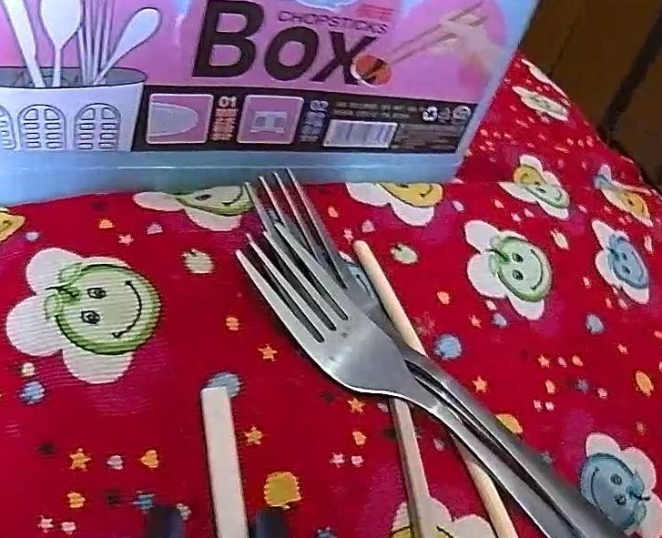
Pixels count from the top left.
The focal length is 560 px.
Camera-to-pale chopstick at (227, 482) range?
A) 71 millimetres B) 117 millimetres
B
So how far is the light blue utensil box at (218, 27) from pixel (130, 212)?
A) 39 millimetres B) 60 millimetres
B
What depth would a depth sensor at the camera report for the light blue utensil box at (218, 27)?
A) 246 millimetres B) 142 millimetres
B
I'd like the distance from the camera to pixel (418, 413).
A) 151 millimetres B) 78 millimetres
A
Depth-wise, pixel (598, 53) or pixel (202, 106): which comes first?
A) pixel (202, 106) B) pixel (598, 53)
A
Please report the distance between the lens and pixel (535, 128).
A) 325 millimetres B) 461 millimetres
A
What is the depth value of pixel (130, 212)?
A) 245 millimetres B) 159 millimetres
B
Estimate how far from the lens pixel (550, 287) is.
A) 205 millimetres B) 101 millimetres
A
